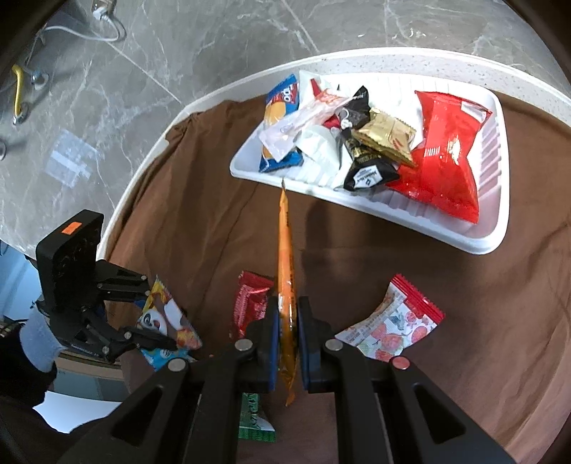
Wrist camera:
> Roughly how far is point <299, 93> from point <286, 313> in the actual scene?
Roughly 25.3 cm
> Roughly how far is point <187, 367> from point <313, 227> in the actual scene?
Roughly 15.3 cm
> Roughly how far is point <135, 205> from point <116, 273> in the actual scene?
Roughly 38.2 cm
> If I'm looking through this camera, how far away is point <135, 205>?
Roughly 48.9 cm
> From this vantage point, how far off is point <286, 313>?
Roughly 10.9 cm
